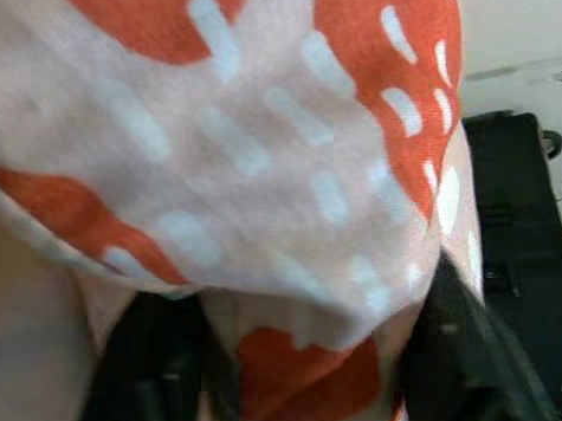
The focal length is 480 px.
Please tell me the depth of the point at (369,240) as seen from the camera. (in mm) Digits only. 62
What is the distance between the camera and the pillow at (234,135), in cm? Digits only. 6
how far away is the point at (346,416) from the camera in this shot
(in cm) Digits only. 8
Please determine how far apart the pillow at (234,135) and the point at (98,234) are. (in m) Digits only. 0.02
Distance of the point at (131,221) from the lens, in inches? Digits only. 2
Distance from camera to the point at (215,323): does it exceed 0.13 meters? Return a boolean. False
